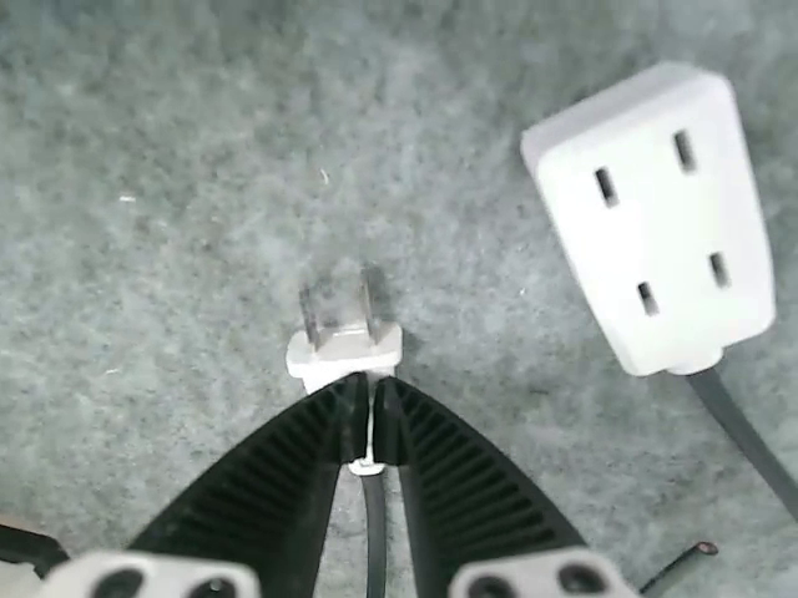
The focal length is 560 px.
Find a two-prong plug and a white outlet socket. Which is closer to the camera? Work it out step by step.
Two-prong plug: pixel (343, 340), depth ≈ 12.1 cm
White outlet socket: pixel (648, 218), depth ≈ 8.9 cm
Compare the depths: 8.9 < 12.1
Closer to the camera: white outlet socket
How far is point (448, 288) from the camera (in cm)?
11.5
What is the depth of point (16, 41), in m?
0.096
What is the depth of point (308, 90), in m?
0.097
